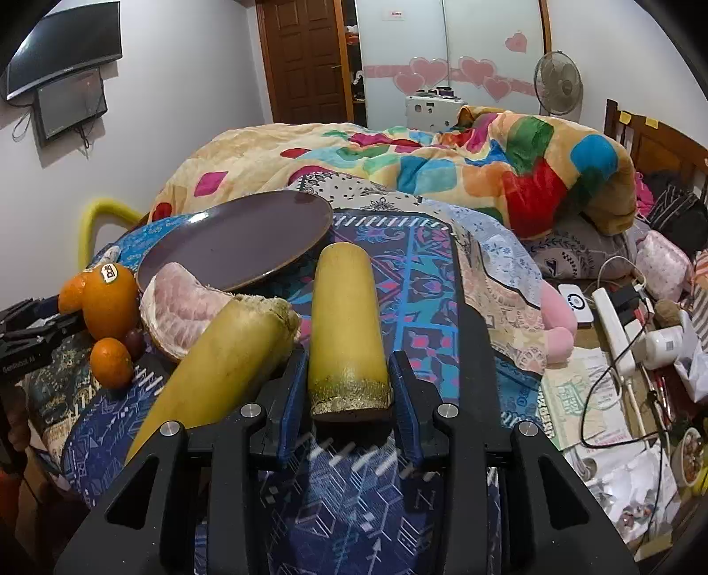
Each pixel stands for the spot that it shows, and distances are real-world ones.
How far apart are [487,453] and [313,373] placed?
0.234 ft

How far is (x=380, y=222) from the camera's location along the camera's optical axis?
0.249 meters

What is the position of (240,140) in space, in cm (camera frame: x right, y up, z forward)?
(-32.4, 46.8, 69.9)

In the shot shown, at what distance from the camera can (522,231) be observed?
1.340 ft

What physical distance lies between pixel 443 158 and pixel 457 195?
160 mm

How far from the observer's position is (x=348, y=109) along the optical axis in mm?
1660

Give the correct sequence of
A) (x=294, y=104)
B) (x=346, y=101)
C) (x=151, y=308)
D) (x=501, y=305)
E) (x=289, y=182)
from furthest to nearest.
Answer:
1. (x=294, y=104)
2. (x=346, y=101)
3. (x=289, y=182)
4. (x=501, y=305)
5. (x=151, y=308)

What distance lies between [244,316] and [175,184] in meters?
0.780

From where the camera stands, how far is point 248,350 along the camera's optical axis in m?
0.098

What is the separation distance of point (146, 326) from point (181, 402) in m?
0.087

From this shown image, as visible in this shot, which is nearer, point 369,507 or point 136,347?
point 369,507

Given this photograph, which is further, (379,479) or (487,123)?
(487,123)

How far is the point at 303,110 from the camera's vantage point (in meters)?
2.225

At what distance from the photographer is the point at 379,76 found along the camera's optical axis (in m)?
1.483

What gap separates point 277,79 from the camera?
2.022 meters

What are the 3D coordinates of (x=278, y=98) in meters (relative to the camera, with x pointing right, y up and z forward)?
(-0.667, 1.938, 2.166)

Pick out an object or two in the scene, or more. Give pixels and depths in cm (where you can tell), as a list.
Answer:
- oval sticker (109,273)
- heart-stickered wardrobe (487,49)
- large orange (111,301): 13.6 cm
- fan (558,82)
- TV (62,44)
- patchwork blanket (509,168): 44.1 cm

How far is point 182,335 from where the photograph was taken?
5.09 inches
